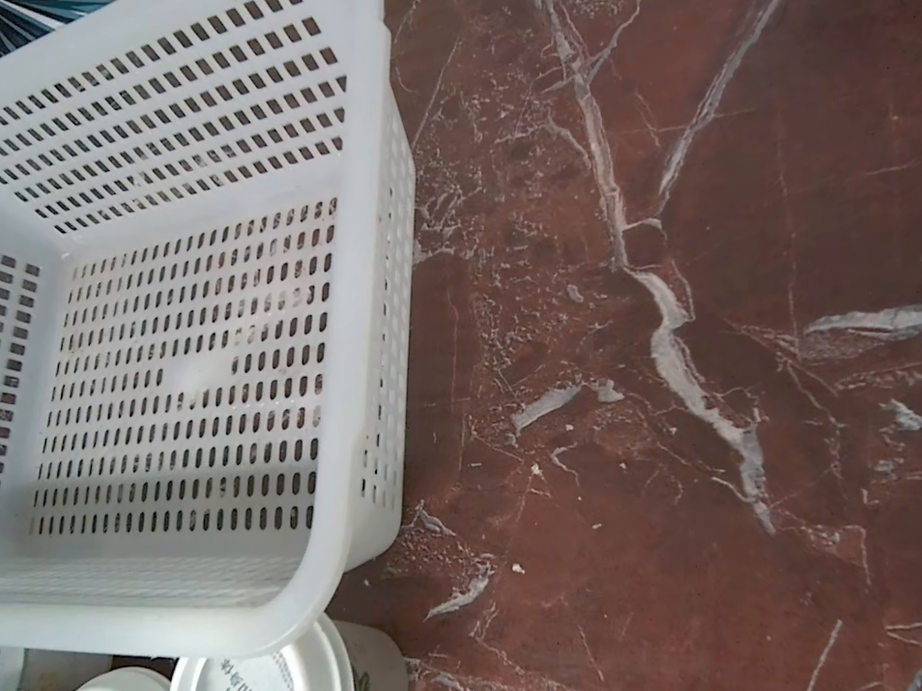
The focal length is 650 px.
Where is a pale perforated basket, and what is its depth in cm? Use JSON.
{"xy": [96, 447], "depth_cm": 39.2}
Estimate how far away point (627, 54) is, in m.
0.309
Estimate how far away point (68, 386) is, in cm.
41.6
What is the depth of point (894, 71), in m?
0.258
